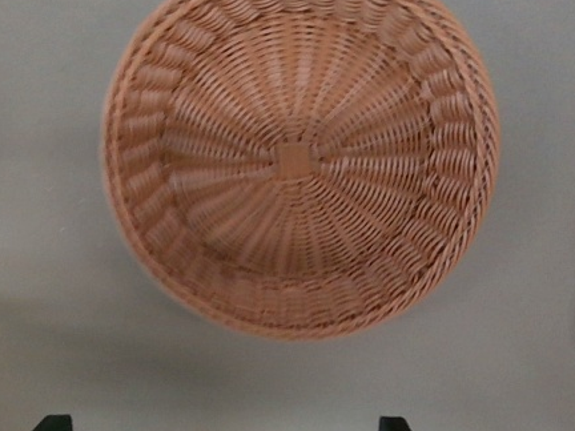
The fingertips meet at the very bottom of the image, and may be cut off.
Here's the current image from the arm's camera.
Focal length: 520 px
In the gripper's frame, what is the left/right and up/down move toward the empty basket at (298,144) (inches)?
Right: 1.5 in, up: 4.0 in
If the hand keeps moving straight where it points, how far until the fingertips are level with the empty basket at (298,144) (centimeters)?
26.9 cm
